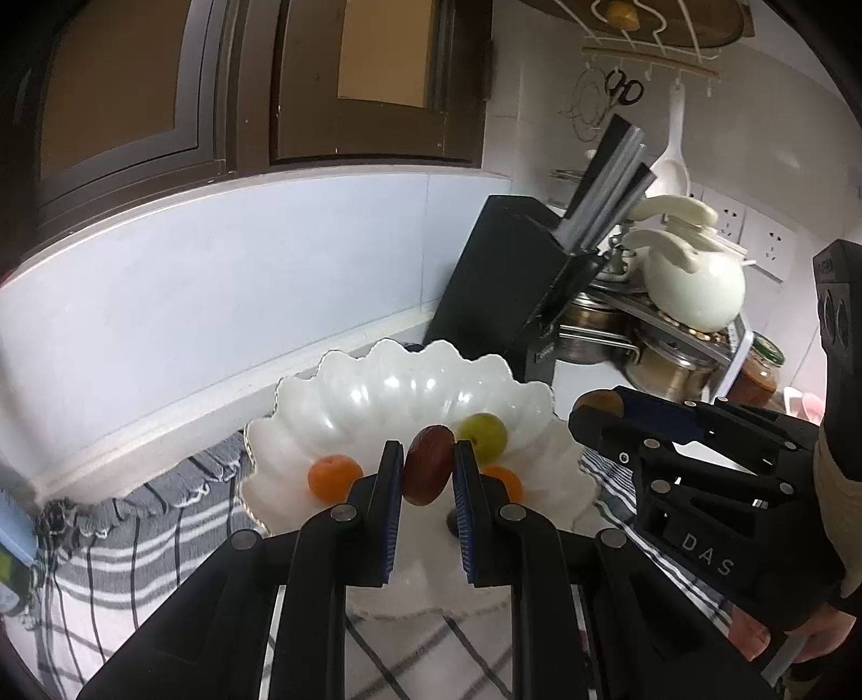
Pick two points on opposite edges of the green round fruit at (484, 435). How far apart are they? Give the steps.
Physical size ≈ 4.6 cm
Opposite edges: (468, 417), (501, 454)
Apparent size = √((501 − 468)² + (454 − 417)²) = 50 px
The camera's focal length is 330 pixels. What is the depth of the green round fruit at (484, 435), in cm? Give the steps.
Depth = focal length × physical size / apparent size = 330 × 4.6 / 50 = 30.4 cm
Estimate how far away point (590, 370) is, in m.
0.469
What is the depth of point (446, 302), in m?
0.398
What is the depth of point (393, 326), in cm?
43.5
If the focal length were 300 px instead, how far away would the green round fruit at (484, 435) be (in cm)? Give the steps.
Depth = focal length × physical size / apparent size = 300 × 4.6 / 50 = 27.6 cm
